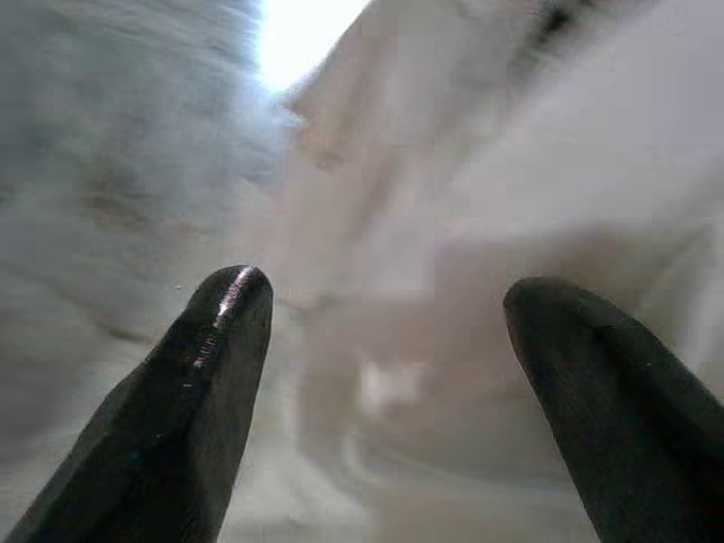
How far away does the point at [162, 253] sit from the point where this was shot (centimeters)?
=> It's roughly 92.2 cm from the lens.
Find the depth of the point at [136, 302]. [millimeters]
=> 871 mm from the camera.
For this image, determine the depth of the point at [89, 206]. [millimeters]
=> Depth: 911 mm.
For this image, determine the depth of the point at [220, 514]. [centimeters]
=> Looks like 6.7 cm.
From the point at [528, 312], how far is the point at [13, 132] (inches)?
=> roughly 45.5 in
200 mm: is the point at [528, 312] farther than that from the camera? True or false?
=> False
